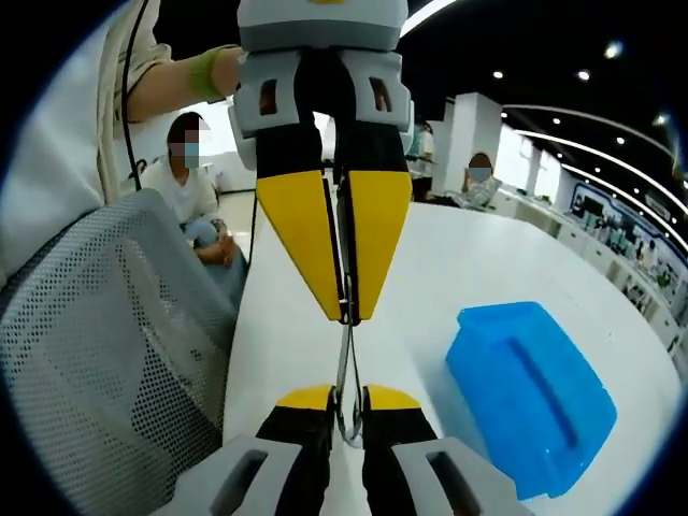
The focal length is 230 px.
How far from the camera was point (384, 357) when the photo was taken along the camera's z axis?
18.6 centimetres

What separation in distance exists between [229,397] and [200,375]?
3.9 centimetres

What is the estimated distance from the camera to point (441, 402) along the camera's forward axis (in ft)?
0.48

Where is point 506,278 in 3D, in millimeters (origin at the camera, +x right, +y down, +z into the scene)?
(280, 5, 327)

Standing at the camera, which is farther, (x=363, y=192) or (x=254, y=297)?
(x=254, y=297)

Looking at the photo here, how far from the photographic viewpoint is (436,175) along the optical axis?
4.03 meters

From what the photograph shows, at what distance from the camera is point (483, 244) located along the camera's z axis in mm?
458

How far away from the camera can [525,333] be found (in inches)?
7.26

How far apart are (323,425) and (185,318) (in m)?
0.16

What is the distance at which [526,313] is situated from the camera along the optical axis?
182 millimetres

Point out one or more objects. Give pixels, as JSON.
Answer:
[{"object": "blue container", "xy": [532, 401]}, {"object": "thin metal tweezers", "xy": [346, 367]}]

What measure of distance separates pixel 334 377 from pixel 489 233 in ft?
1.95

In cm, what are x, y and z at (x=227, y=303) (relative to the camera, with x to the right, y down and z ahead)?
(-12.2, 2.8, 20.9)

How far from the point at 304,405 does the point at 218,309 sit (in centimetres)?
16.1

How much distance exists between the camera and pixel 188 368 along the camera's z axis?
0.14 metres

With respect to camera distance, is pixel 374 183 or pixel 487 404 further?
pixel 487 404

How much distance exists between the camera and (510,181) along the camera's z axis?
3966mm

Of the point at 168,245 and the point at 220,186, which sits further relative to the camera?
the point at 220,186
